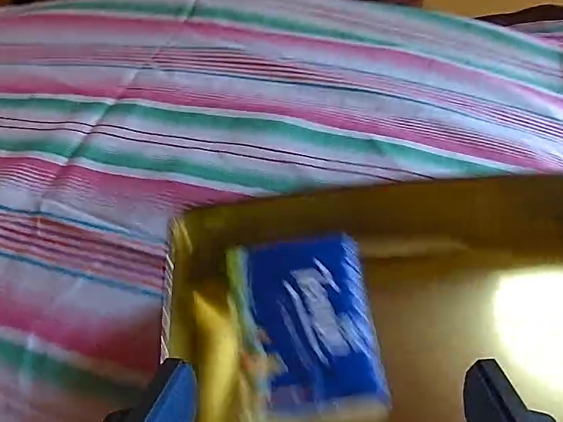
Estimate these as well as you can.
Give the pixel coordinates of the blurred small blue box. Don't guess: give "can't see it" if it isn't shown. -> 318,323
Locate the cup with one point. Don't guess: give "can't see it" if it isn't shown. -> can't see it
